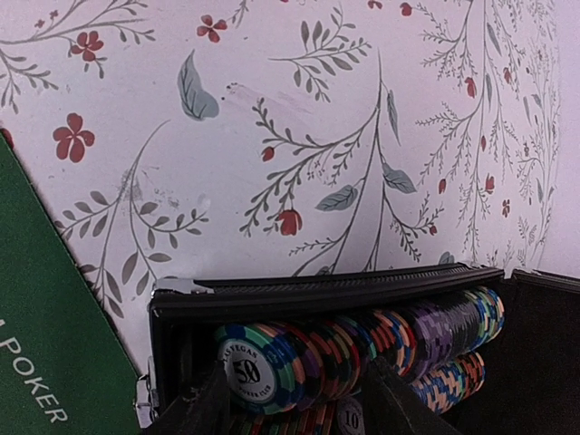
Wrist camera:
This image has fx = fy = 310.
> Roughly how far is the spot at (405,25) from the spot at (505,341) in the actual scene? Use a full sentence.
The estimated distance from the spot at (505,341) to the spot at (405,25) is 218mm.
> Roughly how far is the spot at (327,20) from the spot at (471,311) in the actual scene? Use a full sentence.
The estimated distance from the spot at (471,311) to the spot at (327,20) is 168mm.
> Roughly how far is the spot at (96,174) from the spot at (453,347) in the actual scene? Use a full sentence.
The estimated distance from the spot at (453,347) to the spot at (96,174) is 176mm.
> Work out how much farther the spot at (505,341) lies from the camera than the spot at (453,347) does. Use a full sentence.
The depth offset of the spot at (505,341) relative to the spot at (453,347) is 39mm.
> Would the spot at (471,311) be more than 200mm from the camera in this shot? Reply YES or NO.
NO
